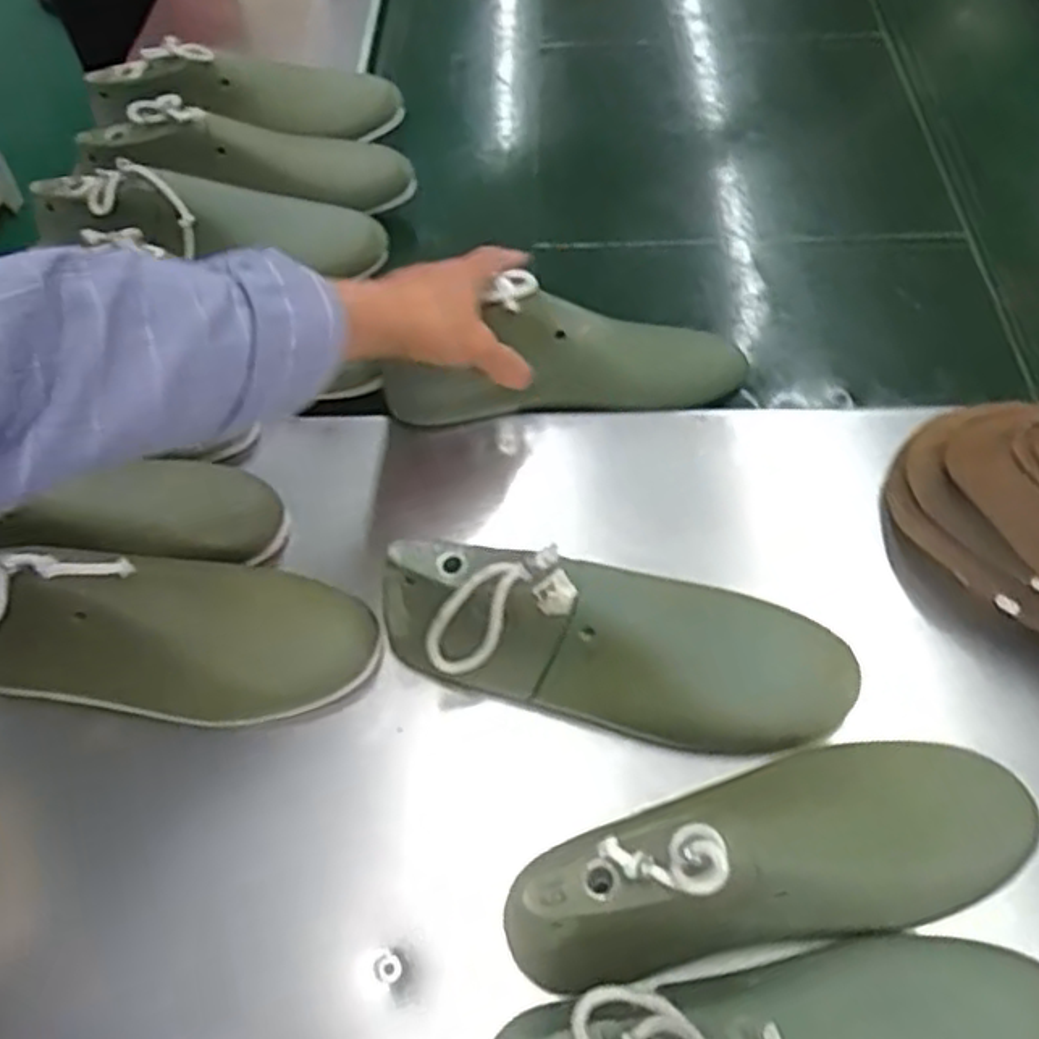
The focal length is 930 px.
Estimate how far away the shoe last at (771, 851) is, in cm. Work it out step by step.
Edges: (503, 910), (1036, 802)
Real span ≈ 24.5 cm
Apparent span = √((1036 − 503)² + (910 − 802)²) = 544 px
Depth = focal length × real span ÷ apparent span = 930 × 24.5 ÷ 544 = 41.9 cm
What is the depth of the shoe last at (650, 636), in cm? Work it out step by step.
Edges: (381, 595), (857, 701)
Real span ≈ 25.7 cm
Apparent span = √((857 − 381)² + (701 − 595)²) = 488 px
Depth = focal length × real span ÷ apparent span = 930 × 25.7 ÷ 488 = 49.0 cm
